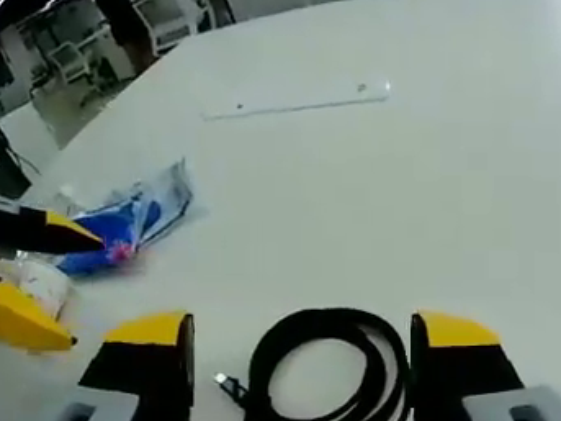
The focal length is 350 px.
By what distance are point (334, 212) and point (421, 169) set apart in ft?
0.318

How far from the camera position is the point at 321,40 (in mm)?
653

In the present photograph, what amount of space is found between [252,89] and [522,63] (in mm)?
450

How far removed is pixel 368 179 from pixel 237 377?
22.0 centimetres

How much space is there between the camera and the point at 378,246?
27.9 cm

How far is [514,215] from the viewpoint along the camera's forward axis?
0.245 metres

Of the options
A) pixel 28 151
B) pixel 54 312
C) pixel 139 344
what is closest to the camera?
pixel 139 344

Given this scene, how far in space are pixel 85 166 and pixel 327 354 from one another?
0.584m

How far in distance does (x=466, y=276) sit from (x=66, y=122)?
178.31 inches

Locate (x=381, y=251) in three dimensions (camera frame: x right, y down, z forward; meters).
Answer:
(0.082, 0.035, 0.275)

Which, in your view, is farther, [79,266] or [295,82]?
[295,82]

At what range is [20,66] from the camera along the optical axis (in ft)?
12.337

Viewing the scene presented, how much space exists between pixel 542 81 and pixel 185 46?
1.023 metres

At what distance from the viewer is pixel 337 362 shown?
0.732 feet

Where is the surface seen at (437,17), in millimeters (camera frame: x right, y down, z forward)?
(328, -392, 583)

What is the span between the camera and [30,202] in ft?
1.924

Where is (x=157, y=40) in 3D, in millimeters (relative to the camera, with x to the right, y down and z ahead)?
(-1113, -1471, 2664)

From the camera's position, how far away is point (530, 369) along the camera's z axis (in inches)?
6.45

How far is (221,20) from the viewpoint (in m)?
3.202

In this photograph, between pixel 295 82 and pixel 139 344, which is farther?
pixel 295 82

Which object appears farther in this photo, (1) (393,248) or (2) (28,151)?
(2) (28,151)

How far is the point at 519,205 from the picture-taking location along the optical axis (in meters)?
0.249

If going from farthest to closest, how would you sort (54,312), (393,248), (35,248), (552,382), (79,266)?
(79,266) > (54,312) > (393,248) > (35,248) > (552,382)
